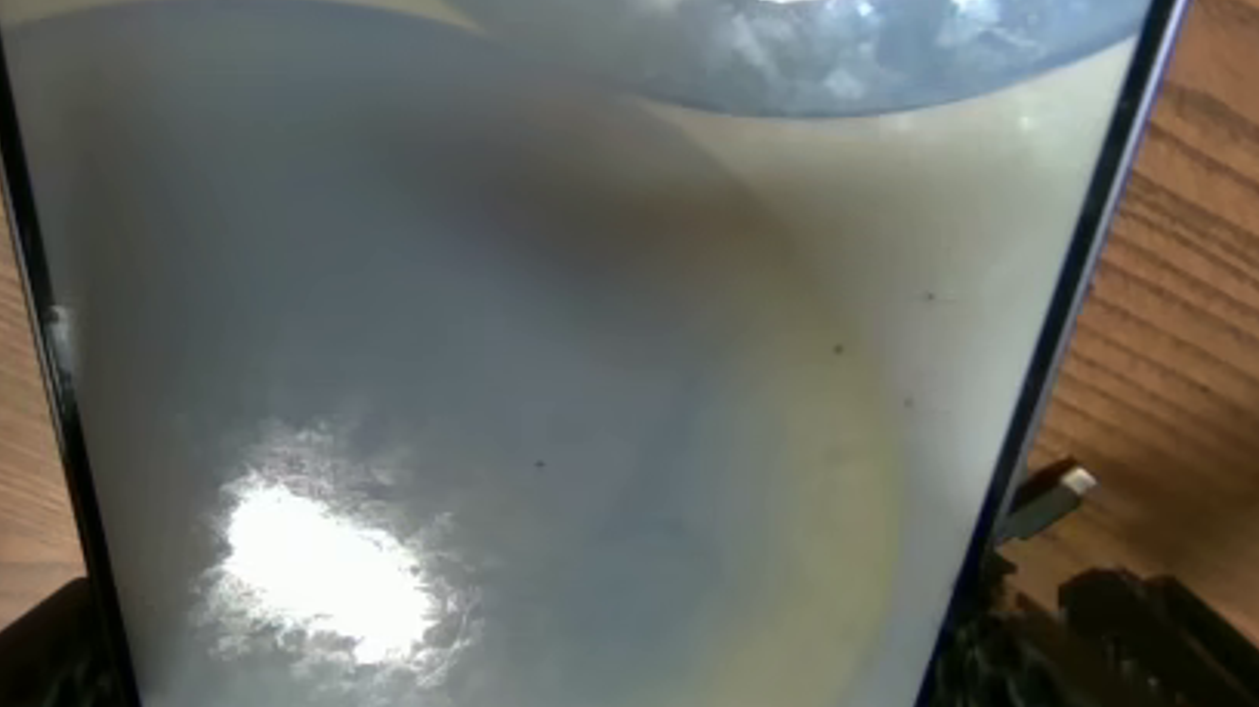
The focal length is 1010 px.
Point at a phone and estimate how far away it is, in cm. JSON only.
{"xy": [569, 60], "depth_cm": 6.3}
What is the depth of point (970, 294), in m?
0.071
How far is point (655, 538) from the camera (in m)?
0.083
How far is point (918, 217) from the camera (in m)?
0.068
